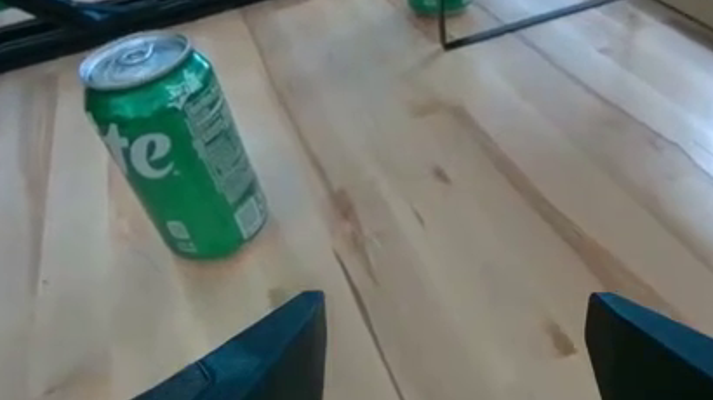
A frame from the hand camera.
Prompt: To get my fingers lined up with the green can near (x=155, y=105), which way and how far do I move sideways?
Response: Best guess: 0.135 metres left.

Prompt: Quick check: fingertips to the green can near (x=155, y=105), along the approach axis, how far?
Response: Approximately 0.172 metres.

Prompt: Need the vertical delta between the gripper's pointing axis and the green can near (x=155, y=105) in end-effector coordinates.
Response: 0.016 metres up relative to the gripper axis.

